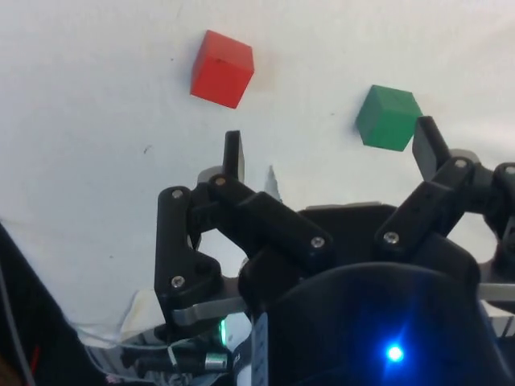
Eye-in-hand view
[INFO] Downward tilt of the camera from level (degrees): 47
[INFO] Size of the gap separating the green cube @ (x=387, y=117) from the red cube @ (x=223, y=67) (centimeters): 14.0
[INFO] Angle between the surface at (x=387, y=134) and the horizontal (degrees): 2
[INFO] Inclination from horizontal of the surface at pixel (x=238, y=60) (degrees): 88
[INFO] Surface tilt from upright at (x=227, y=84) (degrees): 87
